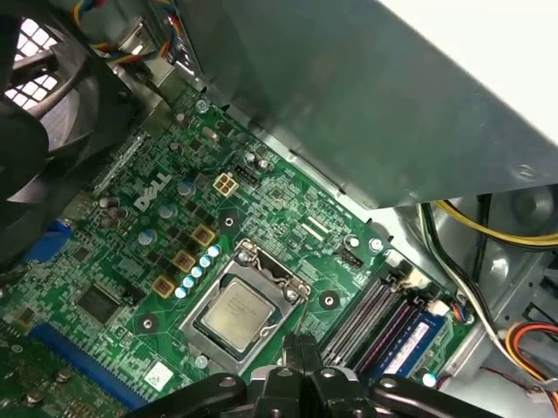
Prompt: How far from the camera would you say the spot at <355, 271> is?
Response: 20.7 centimetres

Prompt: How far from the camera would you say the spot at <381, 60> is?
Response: 8.2 centimetres

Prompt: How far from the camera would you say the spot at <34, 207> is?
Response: 14.3 centimetres

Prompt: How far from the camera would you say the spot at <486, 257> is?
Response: 22.4 centimetres

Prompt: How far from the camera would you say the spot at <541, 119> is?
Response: 6.7 centimetres

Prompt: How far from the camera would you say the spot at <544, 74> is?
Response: 6.7 centimetres

